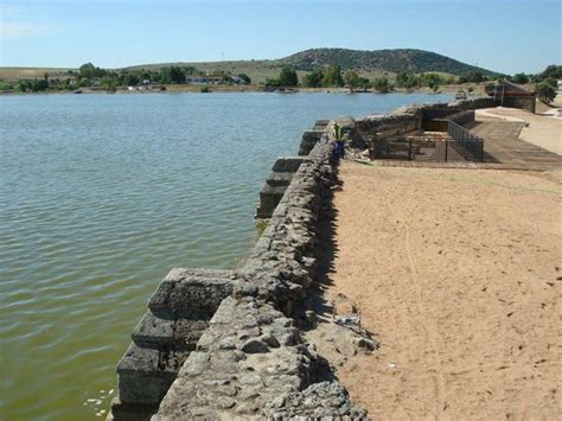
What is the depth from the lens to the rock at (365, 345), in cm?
605.5
